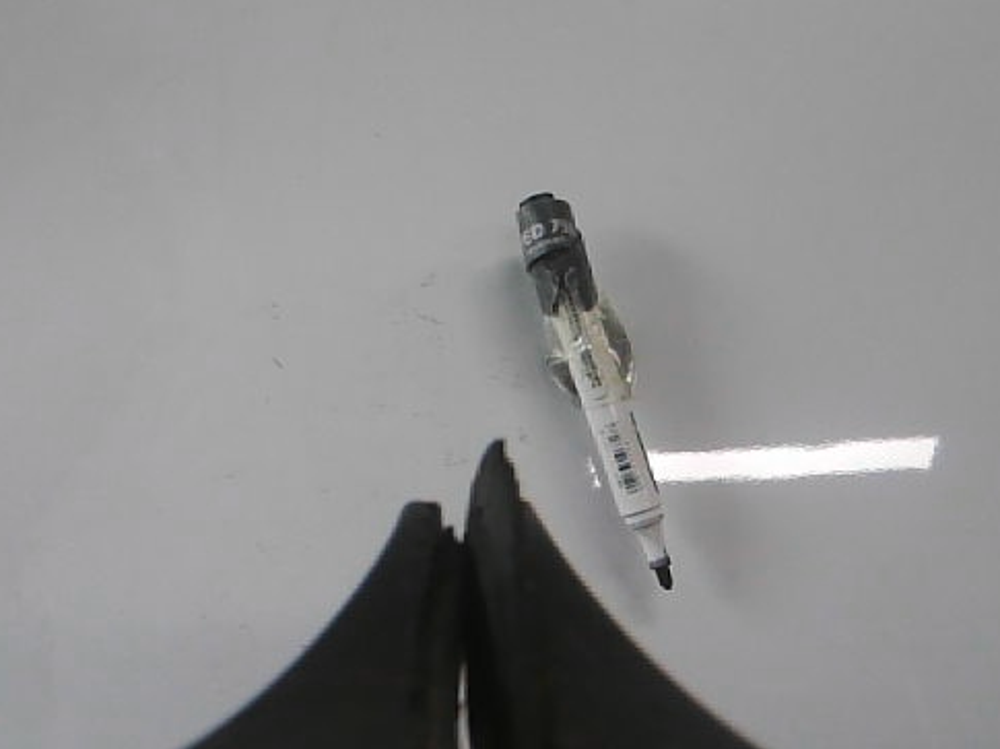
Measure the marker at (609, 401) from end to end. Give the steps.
Physical size ≈ 12.9 cm
Edge pixels: (534, 197), (669, 561)
Size in pixels = √((669 - 534)² + (561 - 197)²) = 388 px
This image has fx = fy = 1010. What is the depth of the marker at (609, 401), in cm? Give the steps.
Distance = focal length · physical size / size in pixels = 1010 · 12.9 / 388 = 33.6 cm
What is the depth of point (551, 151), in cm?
37.7
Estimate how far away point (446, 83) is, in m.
0.385
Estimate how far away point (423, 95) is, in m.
0.384
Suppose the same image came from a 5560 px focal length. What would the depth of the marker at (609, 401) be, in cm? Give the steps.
Distance = focal length · physical size / size in pixels = 5560 · 12.9 / 388 = 184.9 cm
